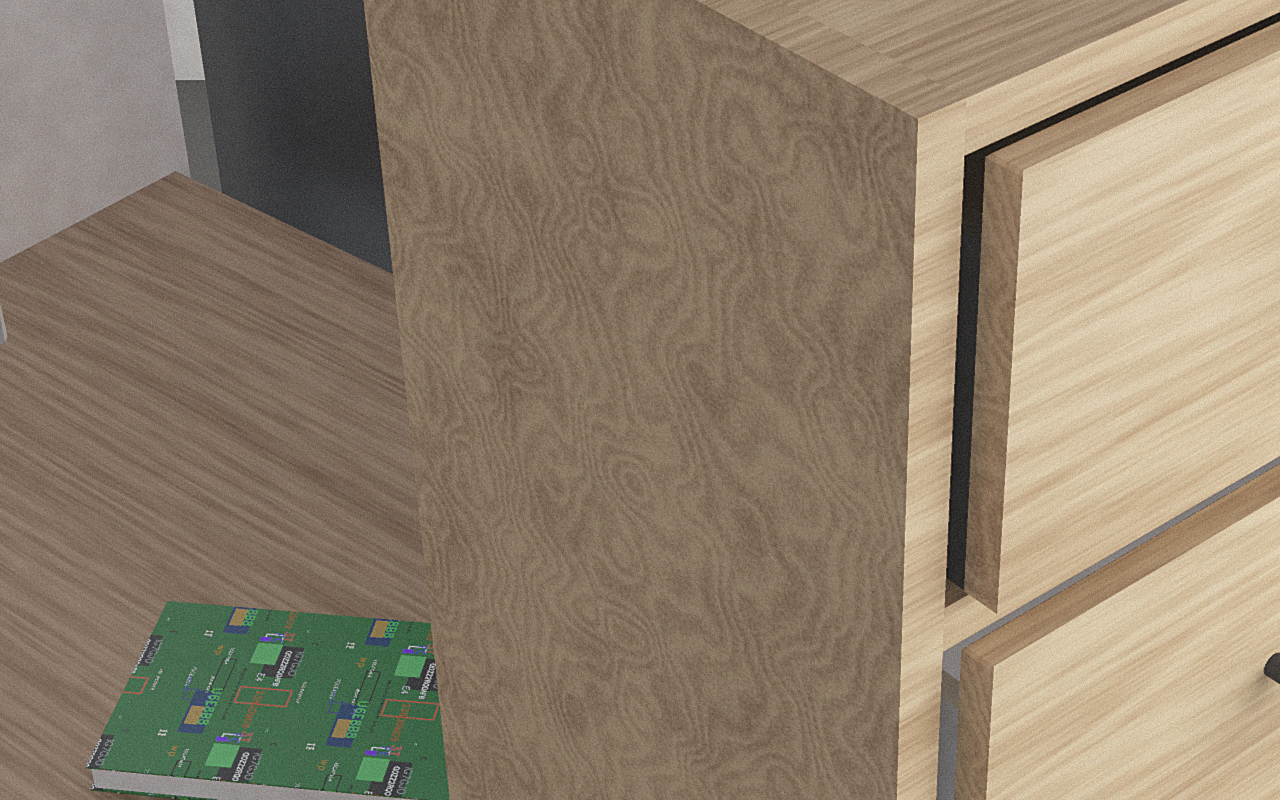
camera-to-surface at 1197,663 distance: 29 inches.
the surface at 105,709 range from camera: 52 inches.
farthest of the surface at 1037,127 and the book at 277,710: The book at 277,710.
